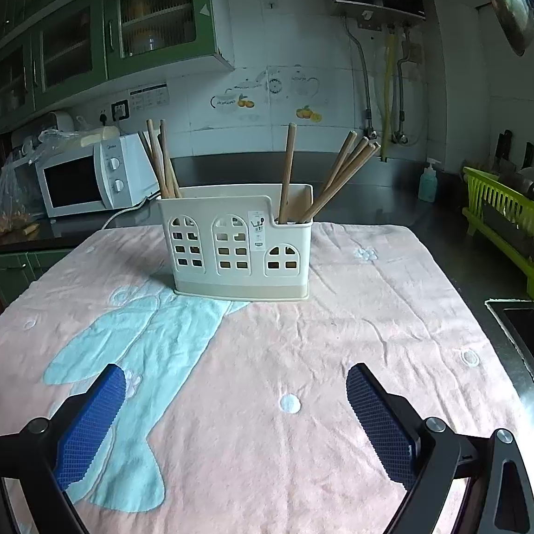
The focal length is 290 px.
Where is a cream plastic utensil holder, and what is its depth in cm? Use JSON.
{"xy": [228, 247], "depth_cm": 35.5}
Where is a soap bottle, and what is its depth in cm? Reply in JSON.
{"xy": [426, 190], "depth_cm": 82.1}
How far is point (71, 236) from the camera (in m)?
0.79
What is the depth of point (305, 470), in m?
0.19
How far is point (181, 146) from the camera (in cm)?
108.4
